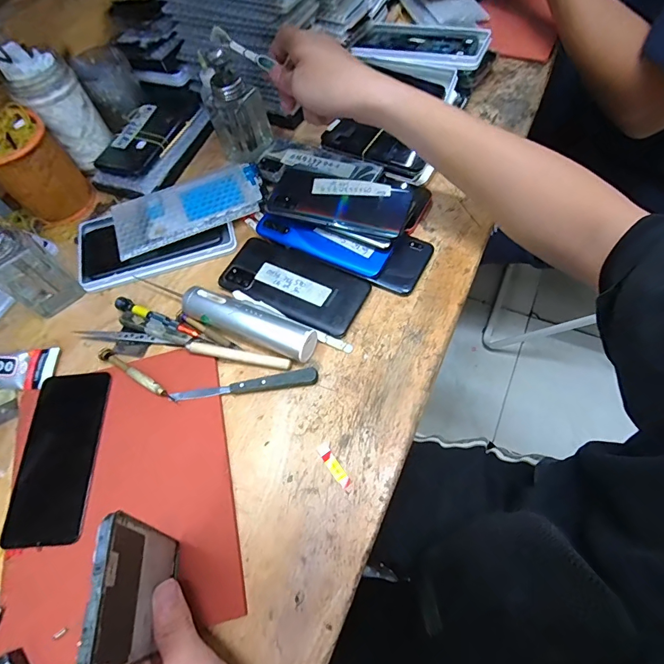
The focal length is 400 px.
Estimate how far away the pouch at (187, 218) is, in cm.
47.6
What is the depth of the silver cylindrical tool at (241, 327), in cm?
40.3
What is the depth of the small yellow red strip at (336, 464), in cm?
35.9
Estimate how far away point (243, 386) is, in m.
0.381
